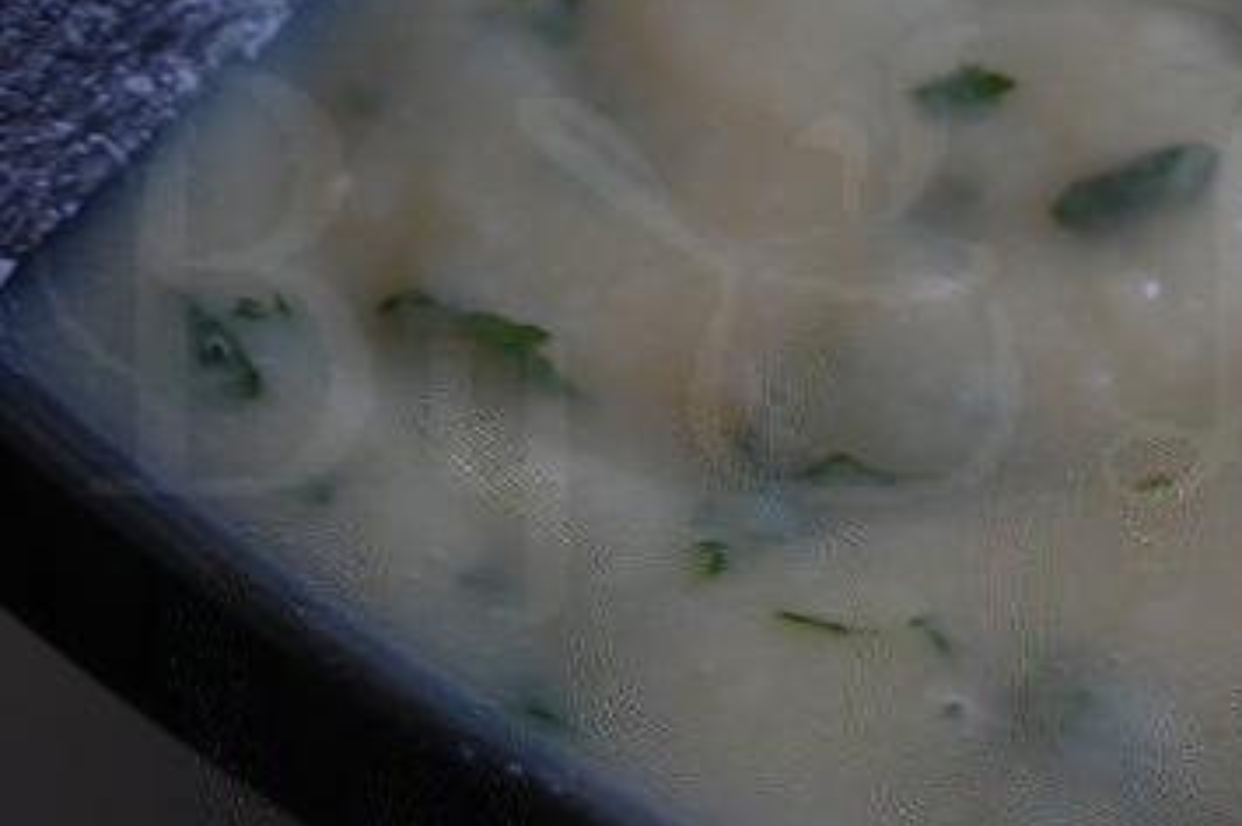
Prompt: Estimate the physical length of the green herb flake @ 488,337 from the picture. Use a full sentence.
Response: The true length of the green herb flake @ 488,337, not its pixel size, is 1.5 cm.

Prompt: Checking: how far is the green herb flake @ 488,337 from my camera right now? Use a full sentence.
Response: The green herb flake @ 488,337 has a depth from the camera of 31.1 cm.

